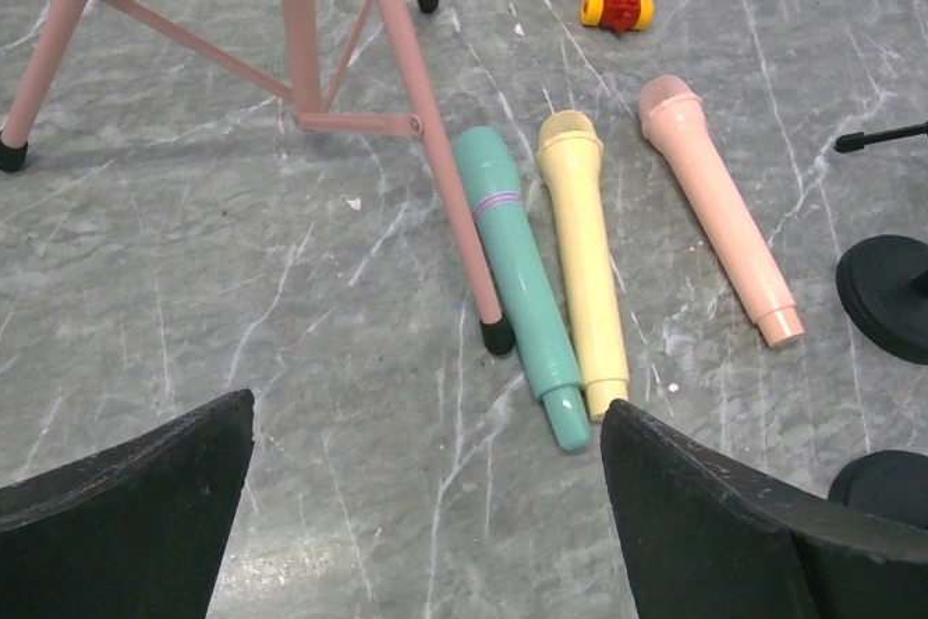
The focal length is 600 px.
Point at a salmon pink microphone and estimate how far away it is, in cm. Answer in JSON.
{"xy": [675, 128], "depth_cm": 47.0}
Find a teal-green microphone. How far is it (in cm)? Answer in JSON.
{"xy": [489, 177], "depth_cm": 41.6}
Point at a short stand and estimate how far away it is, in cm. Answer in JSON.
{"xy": [896, 484], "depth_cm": 38.3}
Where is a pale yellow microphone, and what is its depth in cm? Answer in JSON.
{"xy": [567, 140], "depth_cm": 43.5}
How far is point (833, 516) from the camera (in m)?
0.079
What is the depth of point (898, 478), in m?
0.385
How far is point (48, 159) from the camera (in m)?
0.422
